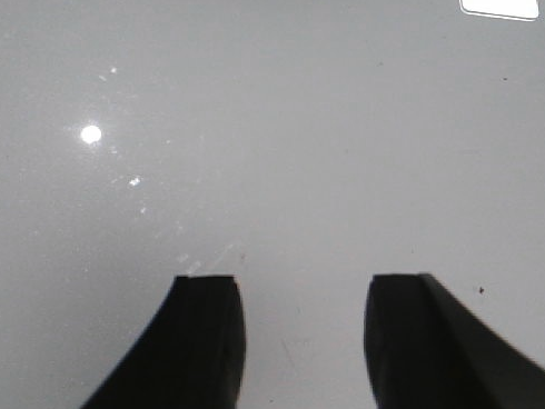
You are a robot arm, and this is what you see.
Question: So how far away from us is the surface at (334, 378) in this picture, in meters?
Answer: 0.316 m

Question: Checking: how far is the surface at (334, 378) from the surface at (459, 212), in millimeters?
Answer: 138 mm

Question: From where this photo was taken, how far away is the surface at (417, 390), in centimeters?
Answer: 8.4 cm

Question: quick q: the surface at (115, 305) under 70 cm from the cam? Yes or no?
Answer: Yes

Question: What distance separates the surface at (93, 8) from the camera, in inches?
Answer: 16.1 in

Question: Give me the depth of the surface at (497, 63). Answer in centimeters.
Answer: 42.2 cm

